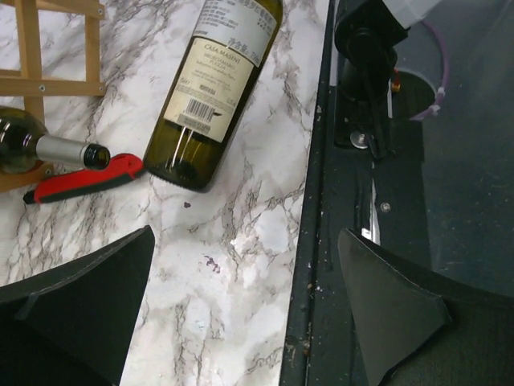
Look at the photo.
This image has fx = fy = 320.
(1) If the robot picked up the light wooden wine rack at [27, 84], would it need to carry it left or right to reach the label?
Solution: Right.
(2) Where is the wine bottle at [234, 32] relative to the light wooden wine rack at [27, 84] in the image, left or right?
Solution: Right.
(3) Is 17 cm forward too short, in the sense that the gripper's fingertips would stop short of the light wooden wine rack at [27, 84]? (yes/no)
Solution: Yes.
